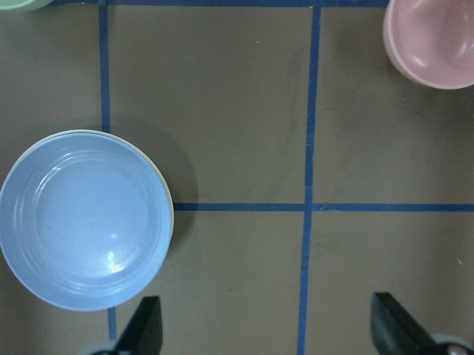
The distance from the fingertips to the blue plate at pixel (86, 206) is 326 millimetres.
